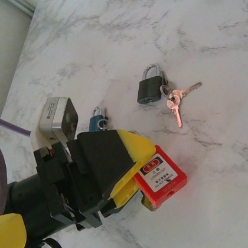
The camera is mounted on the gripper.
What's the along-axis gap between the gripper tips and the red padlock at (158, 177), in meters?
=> About 0.107 meters, forward only.
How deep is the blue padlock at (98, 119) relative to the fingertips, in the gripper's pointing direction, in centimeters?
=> Approx. 24.1 centimeters.
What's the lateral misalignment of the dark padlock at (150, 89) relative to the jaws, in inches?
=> 0.5 inches to the right, more or less.
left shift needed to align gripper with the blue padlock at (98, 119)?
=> yes
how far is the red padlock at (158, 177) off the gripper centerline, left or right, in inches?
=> About 0.7 inches to the right, I think.
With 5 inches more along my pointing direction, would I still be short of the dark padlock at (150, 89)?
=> yes
